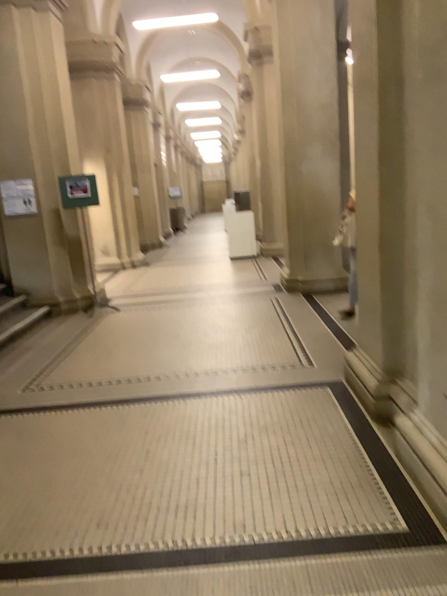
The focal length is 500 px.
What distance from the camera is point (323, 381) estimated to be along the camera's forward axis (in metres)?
3.74

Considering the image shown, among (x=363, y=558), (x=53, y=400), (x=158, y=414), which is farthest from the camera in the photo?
(x=53, y=400)

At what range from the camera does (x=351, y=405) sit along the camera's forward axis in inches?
131

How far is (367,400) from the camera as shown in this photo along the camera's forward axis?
3.25 meters

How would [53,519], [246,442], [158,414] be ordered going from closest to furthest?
[53,519]
[246,442]
[158,414]

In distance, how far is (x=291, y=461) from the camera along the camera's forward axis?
8.79 feet

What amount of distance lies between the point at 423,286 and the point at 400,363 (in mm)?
708

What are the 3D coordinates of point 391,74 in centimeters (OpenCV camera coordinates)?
(90, -120, 270)

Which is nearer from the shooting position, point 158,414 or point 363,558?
point 363,558

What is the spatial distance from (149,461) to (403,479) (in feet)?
4.43

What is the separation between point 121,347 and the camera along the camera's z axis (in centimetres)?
498

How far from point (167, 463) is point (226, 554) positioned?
2.68 feet

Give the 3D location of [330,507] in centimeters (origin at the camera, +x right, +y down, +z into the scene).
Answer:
(48, 96, 226)

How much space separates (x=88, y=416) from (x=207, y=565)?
1756mm

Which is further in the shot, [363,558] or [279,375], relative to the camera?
[279,375]

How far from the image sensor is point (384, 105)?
280cm

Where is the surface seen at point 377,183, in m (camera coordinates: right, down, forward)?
(0.90, -0.66, 2.94)

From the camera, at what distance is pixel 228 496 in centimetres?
241

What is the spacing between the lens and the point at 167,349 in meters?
4.82

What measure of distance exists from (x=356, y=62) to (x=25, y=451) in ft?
10.2

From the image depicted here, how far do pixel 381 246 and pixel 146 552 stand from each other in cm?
206

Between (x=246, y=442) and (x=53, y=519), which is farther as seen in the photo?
(x=246, y=442)

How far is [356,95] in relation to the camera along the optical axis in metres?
3.12
